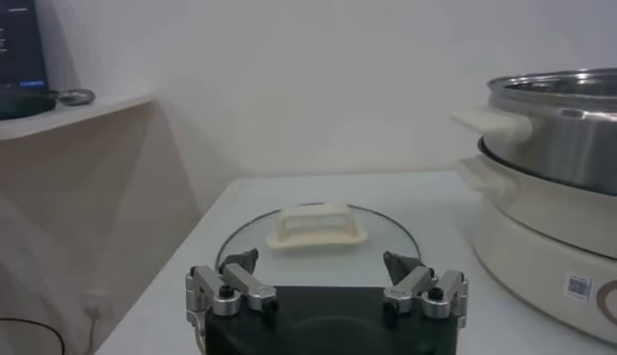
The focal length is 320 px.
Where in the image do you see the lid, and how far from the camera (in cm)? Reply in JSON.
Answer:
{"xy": [318, 241], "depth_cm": 42.3}

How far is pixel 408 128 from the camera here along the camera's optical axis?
2.246 feet

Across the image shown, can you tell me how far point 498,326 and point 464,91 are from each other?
1.587 feet

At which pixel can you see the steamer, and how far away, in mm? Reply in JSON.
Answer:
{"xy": [549, 164], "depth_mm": 275}

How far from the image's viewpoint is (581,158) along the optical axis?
0.253 metres

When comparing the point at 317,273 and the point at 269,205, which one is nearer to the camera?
the point at 317,273

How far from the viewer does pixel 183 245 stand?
49.8 centimetres

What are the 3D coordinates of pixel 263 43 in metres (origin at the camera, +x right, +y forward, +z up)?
(-0.095, 0.650, 0.277)

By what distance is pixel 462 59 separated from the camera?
0.628 metres

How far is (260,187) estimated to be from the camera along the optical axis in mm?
684

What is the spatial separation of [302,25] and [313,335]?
0.628 m

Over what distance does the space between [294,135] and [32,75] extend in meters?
0.570

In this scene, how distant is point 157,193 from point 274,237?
500mm

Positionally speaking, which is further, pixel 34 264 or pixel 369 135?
pixel 34 264

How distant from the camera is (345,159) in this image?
720mm

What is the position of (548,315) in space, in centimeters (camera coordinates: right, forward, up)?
(24.4, 32.2, -14.0)

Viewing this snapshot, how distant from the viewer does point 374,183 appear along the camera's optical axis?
655 millimetres

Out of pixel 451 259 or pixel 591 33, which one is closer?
pixel 451 259

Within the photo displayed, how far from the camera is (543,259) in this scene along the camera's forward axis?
0.301 metres
